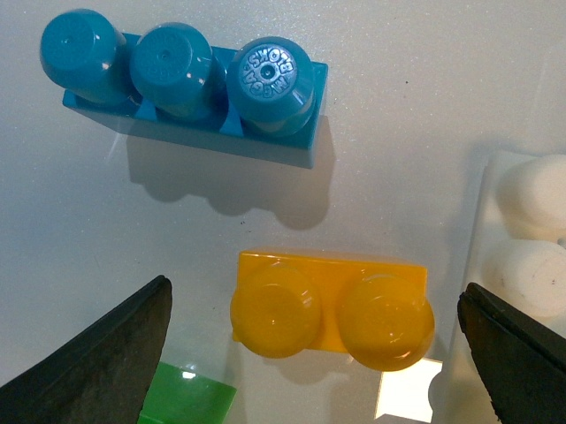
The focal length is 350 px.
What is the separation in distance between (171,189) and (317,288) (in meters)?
0.092

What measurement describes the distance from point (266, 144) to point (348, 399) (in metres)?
0.116

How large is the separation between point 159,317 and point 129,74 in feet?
0.269

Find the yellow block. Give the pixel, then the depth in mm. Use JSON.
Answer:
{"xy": [332, 309], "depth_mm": 113}

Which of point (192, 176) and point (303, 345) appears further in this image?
point (192, 176)

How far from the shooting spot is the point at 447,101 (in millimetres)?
159

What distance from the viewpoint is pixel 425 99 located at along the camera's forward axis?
0.524ft

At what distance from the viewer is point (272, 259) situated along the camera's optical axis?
0.378 feet

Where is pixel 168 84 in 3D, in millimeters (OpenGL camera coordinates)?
(-34, 40, -106)

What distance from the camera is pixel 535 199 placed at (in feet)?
0.411

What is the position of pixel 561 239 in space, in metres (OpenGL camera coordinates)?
(0.106, -0.009, -0.133)

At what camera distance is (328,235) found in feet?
0.526

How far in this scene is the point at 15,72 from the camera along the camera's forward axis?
0.594ft

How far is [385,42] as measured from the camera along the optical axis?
0.163 metres

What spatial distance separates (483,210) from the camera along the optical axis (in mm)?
147

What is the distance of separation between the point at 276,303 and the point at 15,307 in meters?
0.153

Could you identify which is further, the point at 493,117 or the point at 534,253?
the point at 493,117

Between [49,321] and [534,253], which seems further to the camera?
[49,321]
